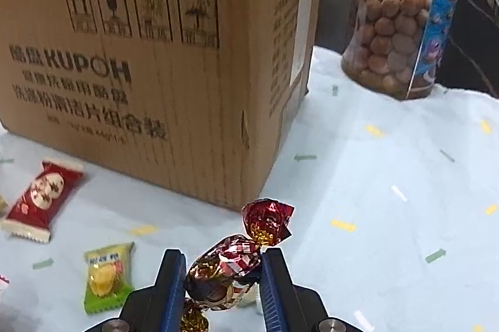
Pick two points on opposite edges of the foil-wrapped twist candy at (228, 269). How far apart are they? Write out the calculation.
True size ≈ 1.8 cm
Edge pixels: (207, 250), (249, 288)
Apparent size = sqrt((249 - 207)^2 + (288 - 250)^2) = 57 px
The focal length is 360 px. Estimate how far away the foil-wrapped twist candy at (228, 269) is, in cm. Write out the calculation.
Distance = focal length * true size / apparent size = 360 * 1.8 / 57 = 11.4 cm
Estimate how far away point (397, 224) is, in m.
0.203
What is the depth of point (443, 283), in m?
0.171
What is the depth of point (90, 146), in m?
0.235
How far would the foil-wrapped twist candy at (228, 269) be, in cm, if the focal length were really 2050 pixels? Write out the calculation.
Distance = focal length * true size / apparent size = 2050 * 1.8 / 57 = 64.7 cm
